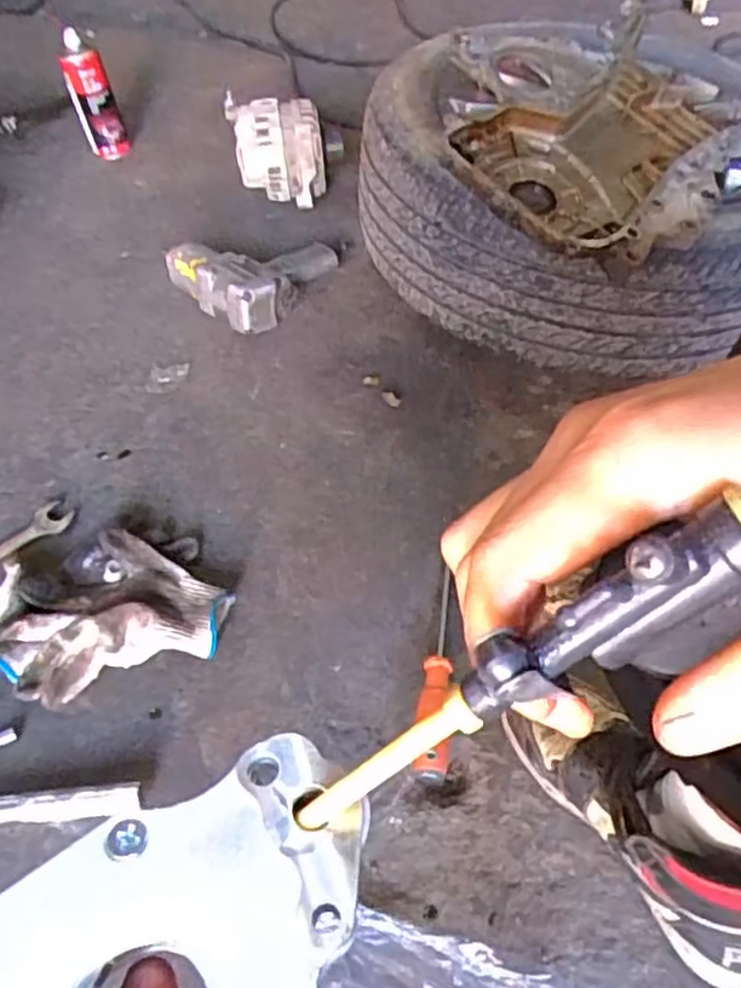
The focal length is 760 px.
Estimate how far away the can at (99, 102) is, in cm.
119.6
